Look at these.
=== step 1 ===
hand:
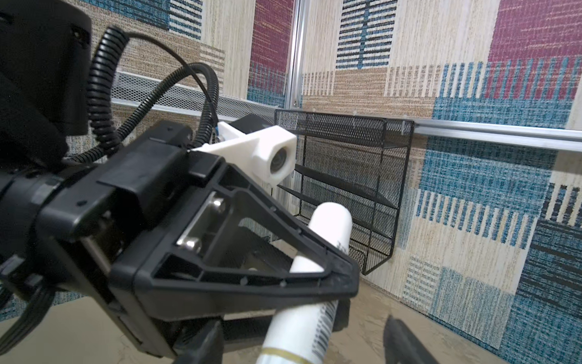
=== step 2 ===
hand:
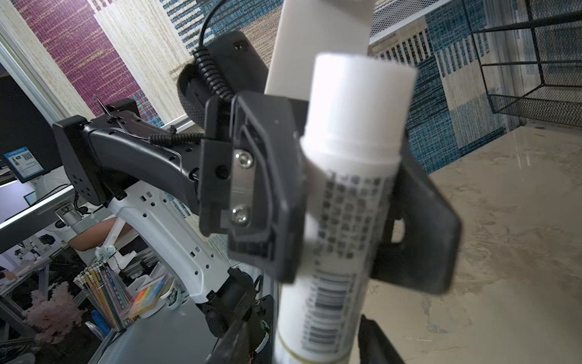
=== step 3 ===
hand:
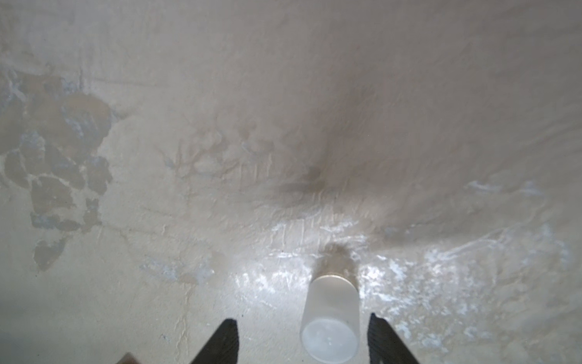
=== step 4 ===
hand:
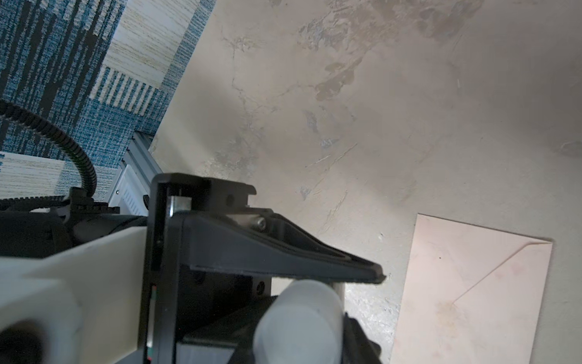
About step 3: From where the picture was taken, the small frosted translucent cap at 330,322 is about 4.0 inches away.
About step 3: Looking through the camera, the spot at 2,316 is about 7.5 inches away.
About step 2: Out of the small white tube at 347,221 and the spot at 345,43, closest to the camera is the small white tube at 347,221.
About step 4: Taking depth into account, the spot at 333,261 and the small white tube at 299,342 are 1.3 inches apart.
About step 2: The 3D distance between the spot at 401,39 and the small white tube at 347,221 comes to 28.0 inches.
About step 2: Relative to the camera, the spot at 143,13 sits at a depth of 23.5 inches.
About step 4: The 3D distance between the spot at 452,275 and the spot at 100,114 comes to 26.7 inches.
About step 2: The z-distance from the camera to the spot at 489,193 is 19.7 inches.
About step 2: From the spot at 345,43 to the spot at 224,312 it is 15.9 inches.
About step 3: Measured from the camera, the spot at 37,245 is 6.4 inches away.
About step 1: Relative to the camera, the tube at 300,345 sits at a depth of 3.6 inches.
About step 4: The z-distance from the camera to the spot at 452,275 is 10.1 inches.
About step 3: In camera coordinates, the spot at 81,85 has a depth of 5.0 inches.
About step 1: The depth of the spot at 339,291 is 4.1 inches.
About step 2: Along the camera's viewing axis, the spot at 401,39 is 24.9 inches out.
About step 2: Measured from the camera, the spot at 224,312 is 16.2 inches away.
